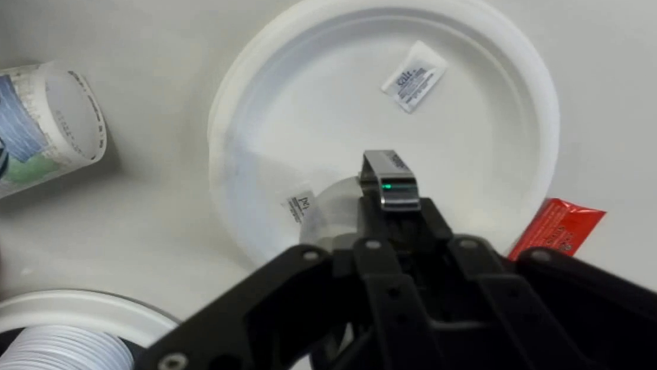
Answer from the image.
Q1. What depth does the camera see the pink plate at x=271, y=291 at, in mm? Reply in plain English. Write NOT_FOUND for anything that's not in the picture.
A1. NOT_FOUND

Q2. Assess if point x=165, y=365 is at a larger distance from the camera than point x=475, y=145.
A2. No

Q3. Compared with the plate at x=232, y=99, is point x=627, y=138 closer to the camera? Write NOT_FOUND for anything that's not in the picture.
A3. No

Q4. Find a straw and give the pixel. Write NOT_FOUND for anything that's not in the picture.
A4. NOT_FOUND

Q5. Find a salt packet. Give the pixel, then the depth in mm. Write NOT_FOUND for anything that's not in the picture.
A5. x=414, y=75, 270 mm

